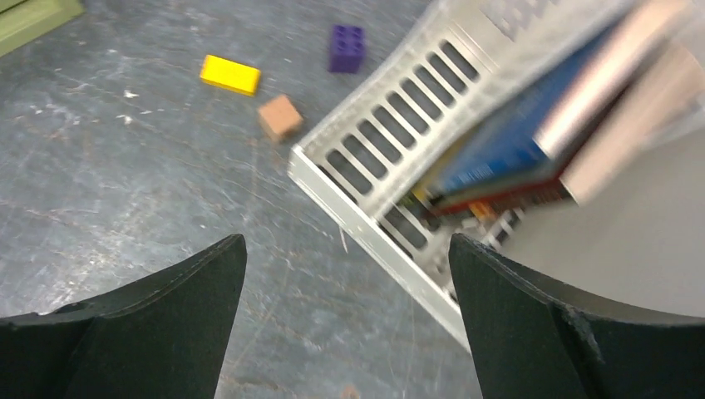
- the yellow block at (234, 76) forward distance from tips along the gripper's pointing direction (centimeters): 23.1
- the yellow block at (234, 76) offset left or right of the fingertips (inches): left by 4.4
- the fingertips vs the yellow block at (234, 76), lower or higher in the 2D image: lower
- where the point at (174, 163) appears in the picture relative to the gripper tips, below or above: above
